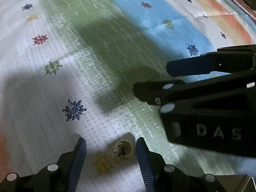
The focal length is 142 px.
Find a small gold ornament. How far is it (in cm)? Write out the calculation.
Pixel: (122, 150)
Edges: (122, 139), (122, 159)
Apparent size = 159 - 139 = 20 px
Physical size: about 1.9 cm
Depth = focal length * physical size / apparent size = 142 * 1.9 / 20 = 13.5 cm
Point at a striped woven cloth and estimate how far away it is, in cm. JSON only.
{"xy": [53, 97], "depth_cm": 13.9}
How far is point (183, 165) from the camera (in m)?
0.13
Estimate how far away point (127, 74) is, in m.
0.15
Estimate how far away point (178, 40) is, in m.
0.18
